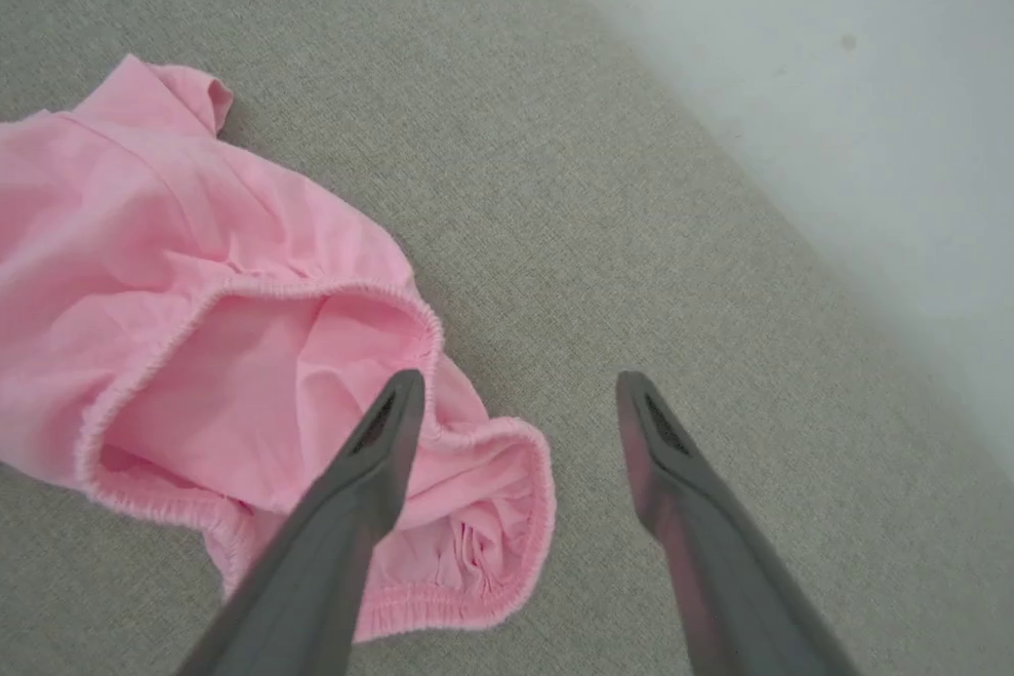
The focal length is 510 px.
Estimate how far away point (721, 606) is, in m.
0.061
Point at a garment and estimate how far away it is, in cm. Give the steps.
Pixel: (125, 291)
Edges: (135, 516), (281, 166)
Span in pixels = sqrt((281 - 135)^2 + (516 - 166)^2) = 379 px
Physical span: about 12.5 cm
Depth = focal length * physical span / span in pixels = 510 * 12.5 / 379 = 16.8 cm
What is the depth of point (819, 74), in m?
0.348
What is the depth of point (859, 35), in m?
0.315
